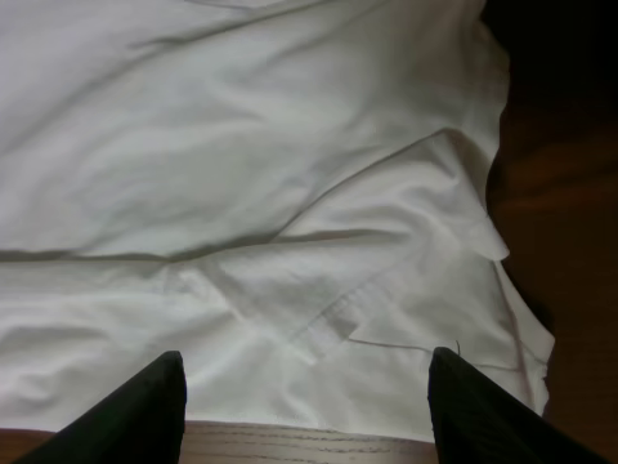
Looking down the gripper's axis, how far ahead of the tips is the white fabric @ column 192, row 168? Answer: 18.0 centimeters
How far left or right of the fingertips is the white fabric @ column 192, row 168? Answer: 7.1 centimeters left
